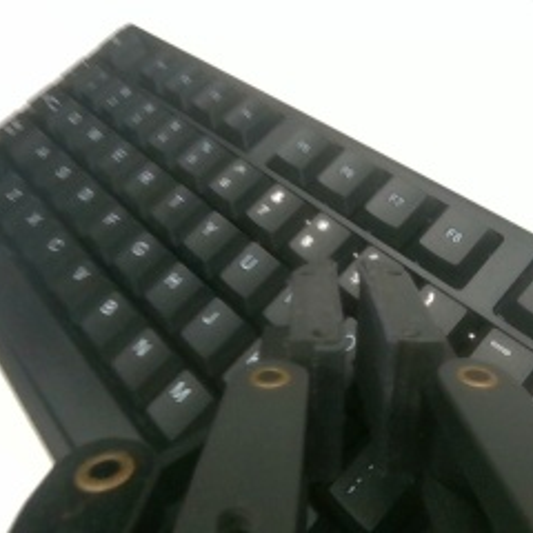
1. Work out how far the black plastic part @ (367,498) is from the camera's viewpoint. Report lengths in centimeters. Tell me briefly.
It's 10.0 centimetres away.
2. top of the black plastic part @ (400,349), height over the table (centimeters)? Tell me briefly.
Its top is 5.0 centimetres up.
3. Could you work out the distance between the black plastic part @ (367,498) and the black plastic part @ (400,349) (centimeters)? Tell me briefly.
Somewhere around 3.7 centimetres.
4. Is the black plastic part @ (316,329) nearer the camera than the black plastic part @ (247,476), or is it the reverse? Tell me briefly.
Looks like the black plastic part @ (247,476).
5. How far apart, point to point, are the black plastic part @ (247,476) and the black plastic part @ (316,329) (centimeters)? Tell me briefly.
Straight line: 3.3 centimetres.
